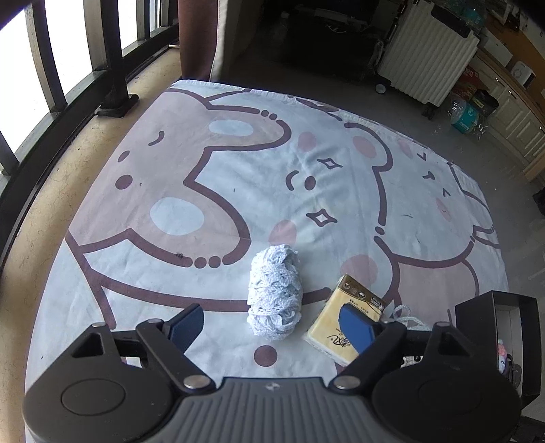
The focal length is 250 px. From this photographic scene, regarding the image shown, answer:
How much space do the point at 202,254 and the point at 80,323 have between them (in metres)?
0.152

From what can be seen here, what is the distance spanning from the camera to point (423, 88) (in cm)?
81.9

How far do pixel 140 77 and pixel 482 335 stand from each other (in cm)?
85.6

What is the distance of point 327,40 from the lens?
2.324ft

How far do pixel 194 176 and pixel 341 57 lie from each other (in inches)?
35.15

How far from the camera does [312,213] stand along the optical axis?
297mm

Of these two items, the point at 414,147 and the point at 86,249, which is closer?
the point at 86,249

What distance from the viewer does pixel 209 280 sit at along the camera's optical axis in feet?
0.786

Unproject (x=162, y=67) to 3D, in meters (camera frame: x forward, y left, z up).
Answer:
(0.520, 0.297, 0.494)

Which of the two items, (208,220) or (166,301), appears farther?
(208,220)

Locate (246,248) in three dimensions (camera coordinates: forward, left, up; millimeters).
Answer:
(260, 26, -1)

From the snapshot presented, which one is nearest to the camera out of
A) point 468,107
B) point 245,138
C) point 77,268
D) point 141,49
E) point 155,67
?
point 77,268

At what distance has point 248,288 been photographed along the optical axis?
242mm

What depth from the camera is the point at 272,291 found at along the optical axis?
0.672ft

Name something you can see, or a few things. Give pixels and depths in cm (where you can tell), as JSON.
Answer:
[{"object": "cartoon-print cloth", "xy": [238, 164], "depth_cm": 31.2}, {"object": "yellow tissue pack", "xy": [330, 321], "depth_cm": 21.6}, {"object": "black railing", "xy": [68, 95]}, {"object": "white radiator", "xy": [426, 51]}]

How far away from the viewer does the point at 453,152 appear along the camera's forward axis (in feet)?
2.828

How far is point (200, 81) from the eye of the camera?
15.30 inches

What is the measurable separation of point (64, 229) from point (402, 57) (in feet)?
4.048
